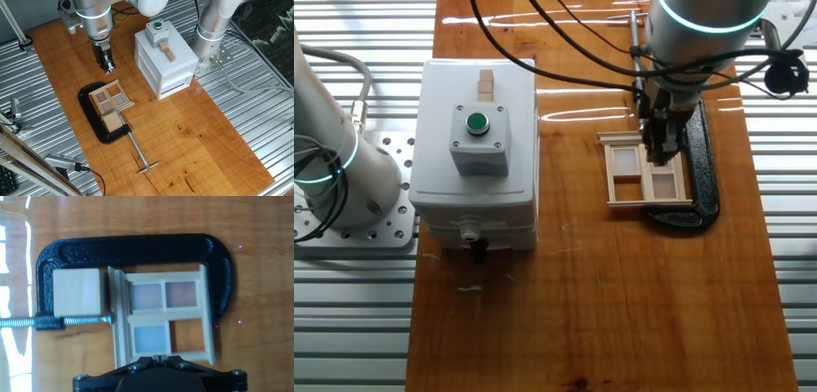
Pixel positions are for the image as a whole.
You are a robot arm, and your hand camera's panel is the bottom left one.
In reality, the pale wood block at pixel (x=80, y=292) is 74 millimeters wide.
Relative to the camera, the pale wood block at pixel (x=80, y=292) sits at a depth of 328 millimeters.
